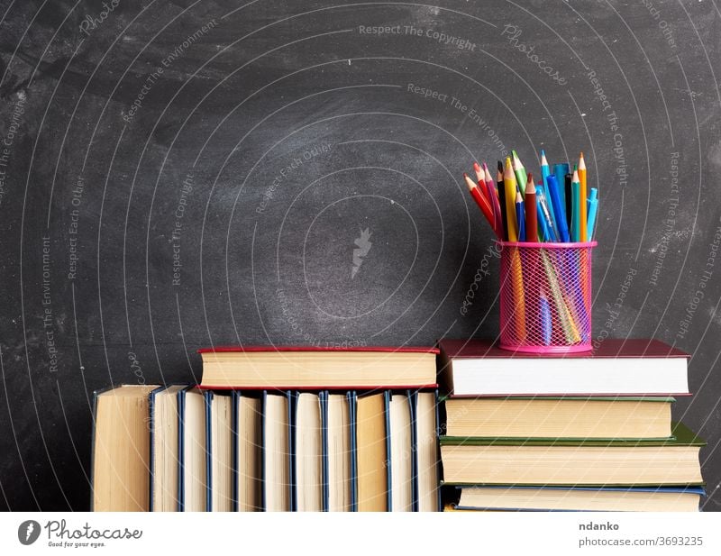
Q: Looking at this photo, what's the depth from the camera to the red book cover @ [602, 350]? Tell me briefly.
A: 42.2 inches or so.
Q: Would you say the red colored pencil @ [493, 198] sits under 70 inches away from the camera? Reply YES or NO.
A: YES.
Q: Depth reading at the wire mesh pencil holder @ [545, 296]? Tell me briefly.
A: It's roughly 42.0 inches from the lens.
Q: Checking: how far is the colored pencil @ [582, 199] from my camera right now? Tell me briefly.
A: Close to 41.8 inches.
